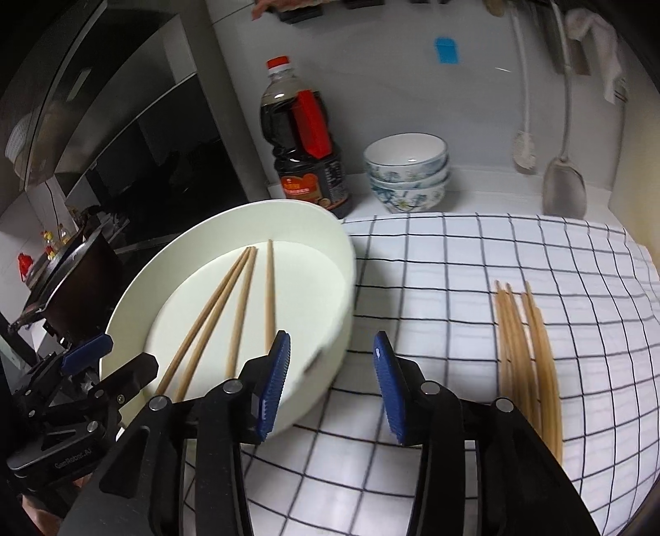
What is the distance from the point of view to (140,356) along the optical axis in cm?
11.7

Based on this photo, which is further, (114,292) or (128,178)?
(128,178)

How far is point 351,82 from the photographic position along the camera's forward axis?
298mm

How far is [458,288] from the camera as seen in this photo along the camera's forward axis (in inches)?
9.41

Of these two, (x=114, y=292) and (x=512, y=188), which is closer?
(x=114, y=292)

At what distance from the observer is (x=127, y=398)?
3.74 inches

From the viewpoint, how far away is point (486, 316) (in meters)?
0.209

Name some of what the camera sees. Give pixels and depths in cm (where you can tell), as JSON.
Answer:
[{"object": "dark sauce bottle", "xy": [305, 144], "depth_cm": 30.6}, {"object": "checked cloth", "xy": [433, 288], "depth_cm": 24.7}, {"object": "basin", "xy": [288, 205], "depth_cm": 28.3}, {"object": "spatula", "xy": [563, 185]}]

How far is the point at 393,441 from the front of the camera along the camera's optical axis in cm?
15.7

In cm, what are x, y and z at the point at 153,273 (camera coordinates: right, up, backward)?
(-24.0, 1.1, -28.1)

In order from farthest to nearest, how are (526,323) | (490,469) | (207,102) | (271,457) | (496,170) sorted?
(496,170)
(207,102)
(526,323)
(271,457)
(490,469)

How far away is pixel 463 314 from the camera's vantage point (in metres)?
0.218

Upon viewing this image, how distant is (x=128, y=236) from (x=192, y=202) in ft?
1.184

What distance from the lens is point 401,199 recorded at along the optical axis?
1.005ft

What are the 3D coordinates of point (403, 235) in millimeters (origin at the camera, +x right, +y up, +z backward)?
(88, 56, -299)

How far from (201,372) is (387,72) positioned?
45.2 cm

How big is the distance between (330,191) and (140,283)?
29.3 centimetres

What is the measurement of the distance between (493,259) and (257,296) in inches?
10.61
